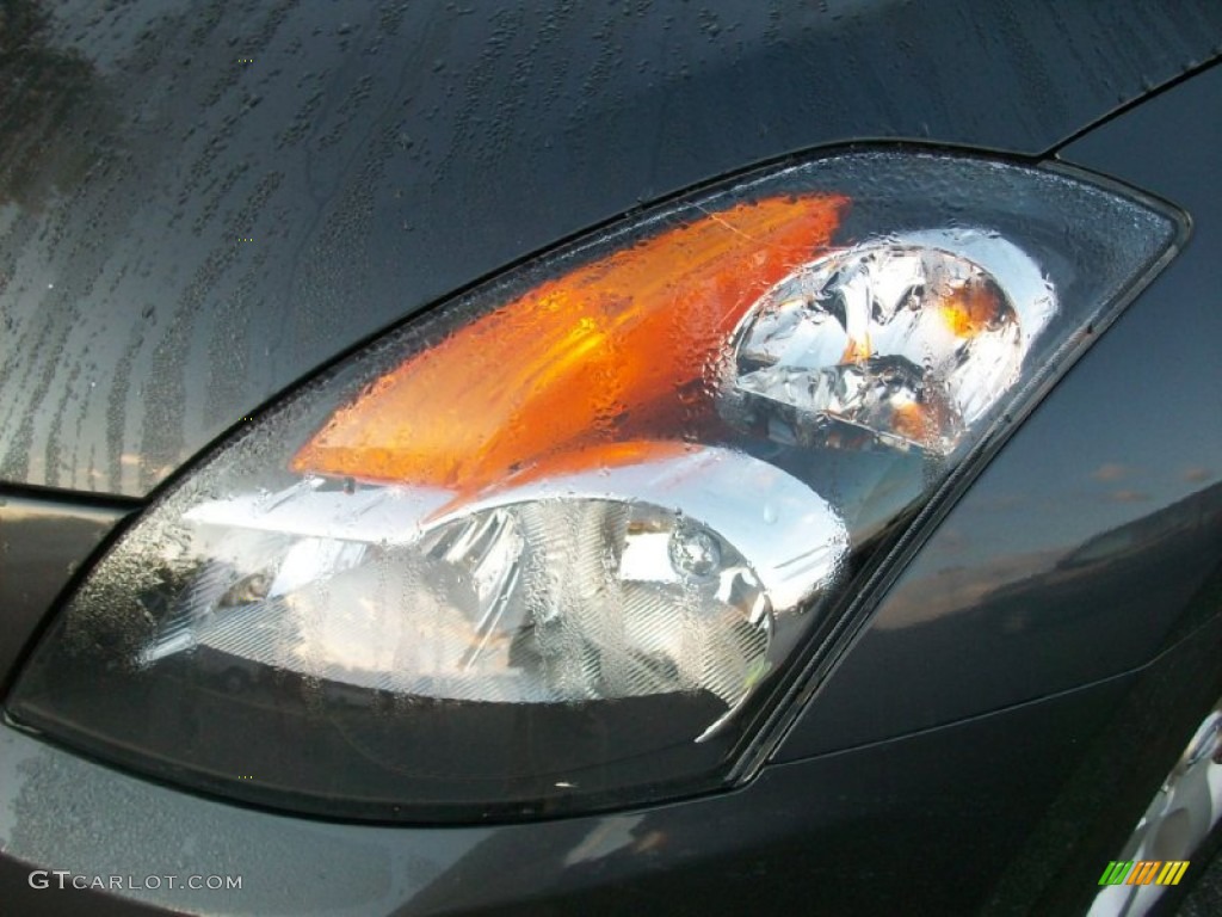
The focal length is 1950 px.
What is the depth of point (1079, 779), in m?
0.889
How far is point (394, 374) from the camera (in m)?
0.793
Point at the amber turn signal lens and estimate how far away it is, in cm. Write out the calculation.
Position in the image: (575, 357)
Opposite edges: (297, 469), (845, 201)
Apparent size = √((845 - 297)² + (469 - 201)²) = 610 px
Actual size ≈ 25.0 cm
Distance = focal length · actual size / apparent size = 1950 · 25.0 / 610 = 79.9 cm
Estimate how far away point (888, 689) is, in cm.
81.4
